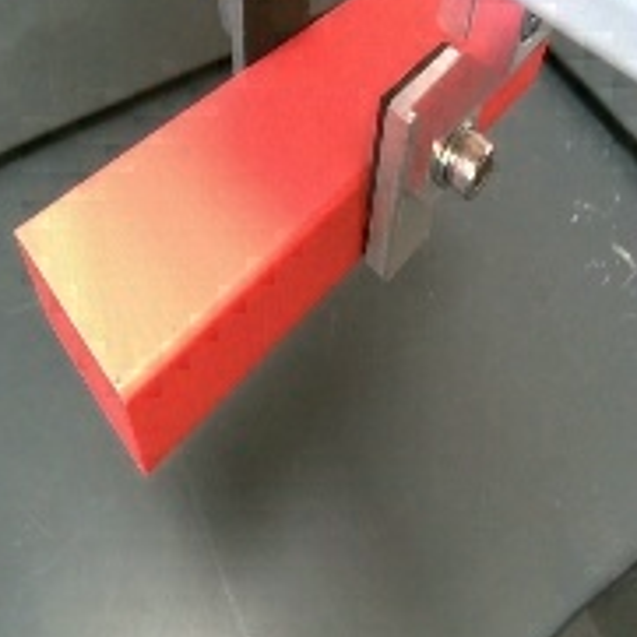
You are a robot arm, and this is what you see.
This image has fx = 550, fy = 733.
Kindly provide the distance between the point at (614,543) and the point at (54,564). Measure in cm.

19.8 cm

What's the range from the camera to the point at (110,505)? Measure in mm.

197 mm

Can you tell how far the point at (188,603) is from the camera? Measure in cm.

18.6 cm

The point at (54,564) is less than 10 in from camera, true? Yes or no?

Yes

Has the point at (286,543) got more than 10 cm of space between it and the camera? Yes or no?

Yes

